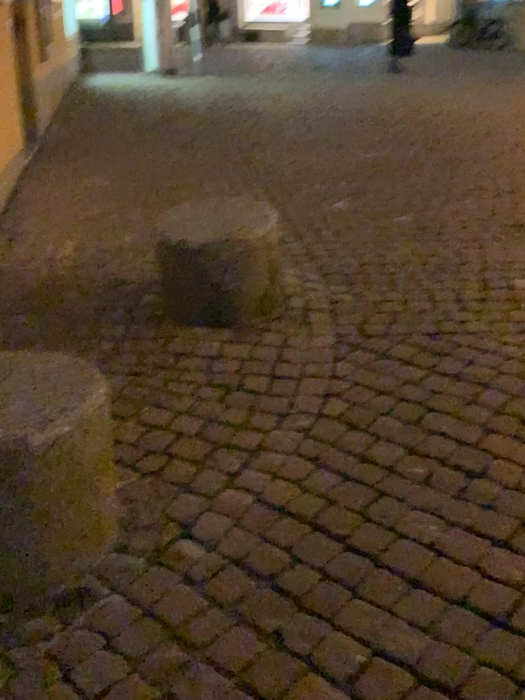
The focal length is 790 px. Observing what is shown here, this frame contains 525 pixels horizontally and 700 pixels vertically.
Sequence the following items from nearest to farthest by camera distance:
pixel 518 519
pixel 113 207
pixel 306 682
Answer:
pixel 306 682, pixel 518 519, pixel 113 207

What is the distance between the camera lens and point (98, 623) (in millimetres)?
1769

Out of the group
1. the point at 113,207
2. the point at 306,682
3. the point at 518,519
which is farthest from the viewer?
the point at 113,207

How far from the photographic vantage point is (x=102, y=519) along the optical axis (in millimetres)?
1919

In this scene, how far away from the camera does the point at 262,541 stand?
1971mm

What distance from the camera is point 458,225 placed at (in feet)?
13.5

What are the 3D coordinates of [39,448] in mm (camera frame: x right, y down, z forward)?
(-473, 208, 1723)

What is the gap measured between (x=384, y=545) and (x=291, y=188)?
130 inches

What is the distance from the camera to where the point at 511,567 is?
1803 millimetres

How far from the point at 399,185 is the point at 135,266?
6.54 feet

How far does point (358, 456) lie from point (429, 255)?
171cm

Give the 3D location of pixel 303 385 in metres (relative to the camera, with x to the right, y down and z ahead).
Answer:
(0.14, 0.12, 2.65)

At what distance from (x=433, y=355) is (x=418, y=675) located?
1.38 metres

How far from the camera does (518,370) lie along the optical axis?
2.63 m

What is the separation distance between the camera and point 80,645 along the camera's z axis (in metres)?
1.71

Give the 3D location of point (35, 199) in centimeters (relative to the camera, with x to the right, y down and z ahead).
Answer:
(-129, -86, 451)

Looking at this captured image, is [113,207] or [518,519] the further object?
[113,207]

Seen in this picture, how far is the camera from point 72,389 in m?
1.85

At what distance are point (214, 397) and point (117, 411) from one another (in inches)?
12.2

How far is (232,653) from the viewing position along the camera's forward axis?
166 centimetres

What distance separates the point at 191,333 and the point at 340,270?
907 millimetres
